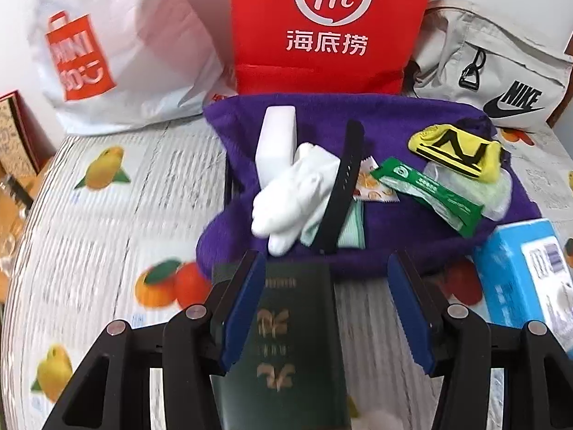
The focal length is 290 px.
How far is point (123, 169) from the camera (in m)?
0.264
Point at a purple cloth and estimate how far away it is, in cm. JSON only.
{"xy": [391, 122], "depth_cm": 36.1}
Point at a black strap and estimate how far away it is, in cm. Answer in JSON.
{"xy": [343, 182], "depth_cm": 24.3}
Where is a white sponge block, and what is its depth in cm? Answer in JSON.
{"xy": [278, 136], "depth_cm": 24.6}
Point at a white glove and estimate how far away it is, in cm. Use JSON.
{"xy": [294, 191], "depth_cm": 22.1}
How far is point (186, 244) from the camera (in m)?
0.230
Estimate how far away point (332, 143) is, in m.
0.326
